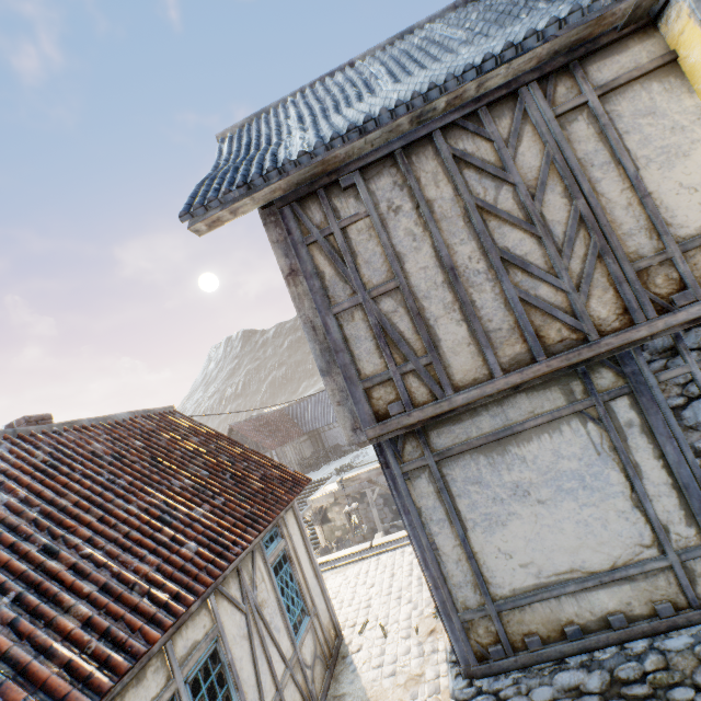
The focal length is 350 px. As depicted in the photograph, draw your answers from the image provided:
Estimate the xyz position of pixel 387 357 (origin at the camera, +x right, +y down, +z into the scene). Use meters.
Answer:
(0.40, 0.08, 3.82)

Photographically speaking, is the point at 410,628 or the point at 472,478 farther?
the point at 410,628

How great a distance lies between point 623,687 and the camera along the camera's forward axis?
360 centimetres

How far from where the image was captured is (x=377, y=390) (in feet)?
12.7

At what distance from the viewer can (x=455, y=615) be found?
161 inches

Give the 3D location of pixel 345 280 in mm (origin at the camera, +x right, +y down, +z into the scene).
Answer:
(-56, -793, 3996)

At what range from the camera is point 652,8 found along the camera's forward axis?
11.4ft

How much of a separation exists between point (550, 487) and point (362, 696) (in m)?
4.80

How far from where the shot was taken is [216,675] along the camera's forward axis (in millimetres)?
4117

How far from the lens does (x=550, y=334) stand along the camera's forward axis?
3.56m

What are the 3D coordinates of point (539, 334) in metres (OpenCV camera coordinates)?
(1.93, -0.16, 3.58)

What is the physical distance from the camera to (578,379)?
4.02 m

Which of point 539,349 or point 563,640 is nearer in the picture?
point 539,349

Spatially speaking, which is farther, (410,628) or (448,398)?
(410,628)

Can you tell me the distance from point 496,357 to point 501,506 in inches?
71.9

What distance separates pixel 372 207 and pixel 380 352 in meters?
1.63

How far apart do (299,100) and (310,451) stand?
2913 cm

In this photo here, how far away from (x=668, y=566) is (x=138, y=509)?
265 inches

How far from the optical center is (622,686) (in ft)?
11.8

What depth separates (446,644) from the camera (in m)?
4.70

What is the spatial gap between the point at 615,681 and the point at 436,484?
8.33ft

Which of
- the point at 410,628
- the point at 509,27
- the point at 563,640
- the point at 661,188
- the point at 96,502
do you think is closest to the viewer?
the point at 661,188

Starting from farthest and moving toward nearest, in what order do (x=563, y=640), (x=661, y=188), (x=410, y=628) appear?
(x=410, y=628), (x=563, y=640), (x=661, y=188)
